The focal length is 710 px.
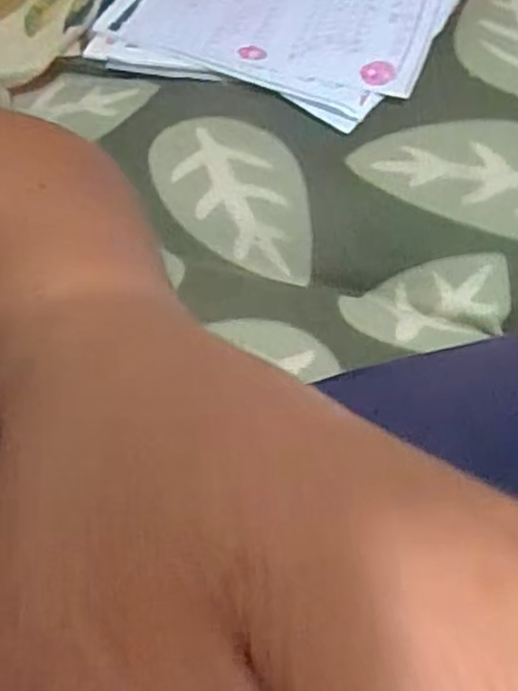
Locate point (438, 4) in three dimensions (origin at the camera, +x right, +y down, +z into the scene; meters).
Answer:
(0.167, -0.313, 0.639)

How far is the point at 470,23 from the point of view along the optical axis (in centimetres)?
63.9

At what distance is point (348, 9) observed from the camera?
2.216 feet

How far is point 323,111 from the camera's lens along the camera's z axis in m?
0.634

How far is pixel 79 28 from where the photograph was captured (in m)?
0.739

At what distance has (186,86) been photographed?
27.12 inches

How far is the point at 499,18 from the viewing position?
646 mm

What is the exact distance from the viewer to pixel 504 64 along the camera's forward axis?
626 mm

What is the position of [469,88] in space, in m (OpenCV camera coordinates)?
(0.190, -0.230, 0.623)

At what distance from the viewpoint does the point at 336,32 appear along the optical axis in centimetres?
66.4

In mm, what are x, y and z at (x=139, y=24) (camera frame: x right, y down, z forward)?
(-116, -321, 721)

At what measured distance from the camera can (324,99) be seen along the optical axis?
2.080 feet
